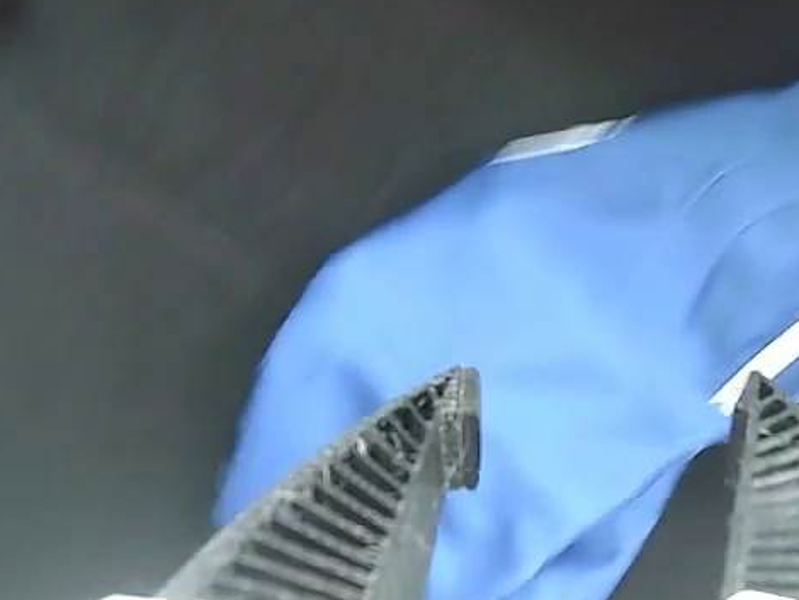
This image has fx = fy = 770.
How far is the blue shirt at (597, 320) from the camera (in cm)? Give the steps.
Real span: about 13.9 cm
Edge pixels: (461, 180), (714, 441)
Span in pixels = sqrt((714 - 461)^2 + (441 - 180)^2) = 363 px
Depth = focal length * real span / span in pixels = 770 * 13.9 / 363 = 29.5 cm
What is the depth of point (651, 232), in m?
0.303
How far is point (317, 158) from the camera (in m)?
0.336
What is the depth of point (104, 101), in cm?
33.8
